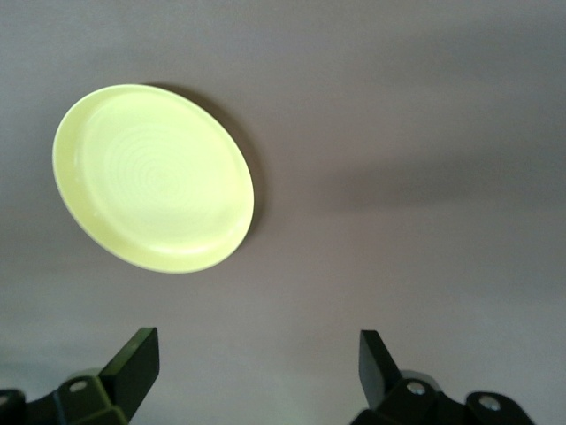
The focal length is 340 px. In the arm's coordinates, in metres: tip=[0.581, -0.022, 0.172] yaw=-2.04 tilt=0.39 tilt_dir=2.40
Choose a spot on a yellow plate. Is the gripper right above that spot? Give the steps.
Yellow plate: pixel (154, 181)
Going straight down, the gripper lands at: (291, 190)
Error right in the image ≈ -0.130 m
Error up in the image ≈ 0.007 m
Image right, in the arm's axes = (cos(yaw), sin(yaw)) = (cos(-2.04), sin(-2.04)) = (-0.452, -0.892)
Image up, in the arm's axes = (-sin(yaw), cos(yaw)) = (0.892, -0.452)
Move = error right * image right + error up * image up = -0.130 * (-0.452, -0.892) + 0.007 * (0.892, -0.452) = (0.065, 0.113) m
New position = tip + move = (0.581, -0.022) + (0.065, 0.113) = (0.646, 0.091) m
Distance to move = sqrt(0.065^2 + 0.113^2) = 0.130 m
Lined up (within 0.02 m)? 0.130 >= 0.02, so no
